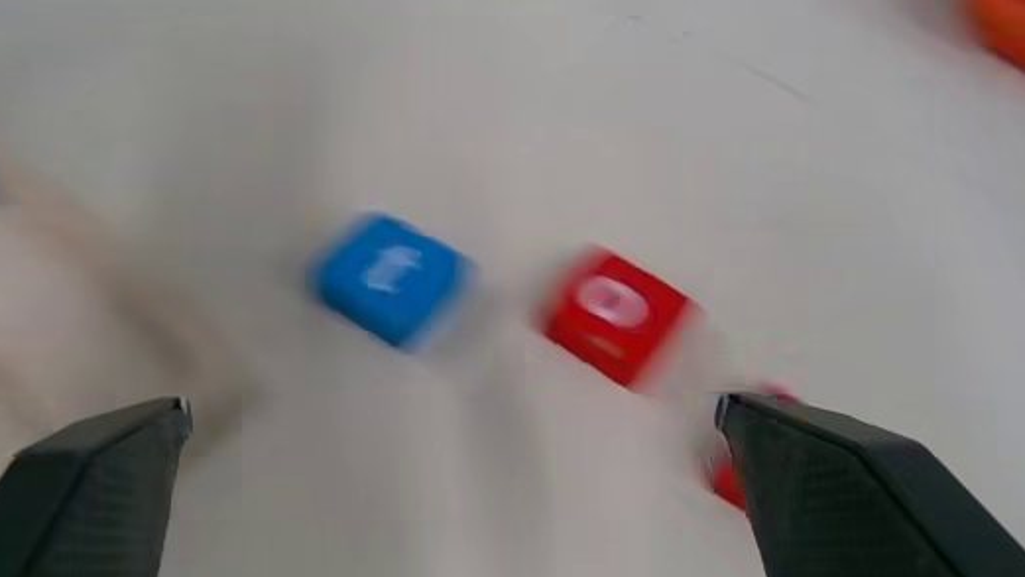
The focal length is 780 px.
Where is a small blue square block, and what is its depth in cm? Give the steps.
Pixel: (388, 274)
Endpoints: (337, 244), (442, 310)
Apparent size = sqrt((442 - 337)^2 + (310 - 244)^2) = 124 px
True size: about 3.3 cm
Distance = focal length * true size / apparent size = 780 * 3.3 / 124 = 20.8 cm
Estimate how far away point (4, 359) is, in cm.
18.6
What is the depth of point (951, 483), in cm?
7.0
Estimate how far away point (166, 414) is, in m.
0.09
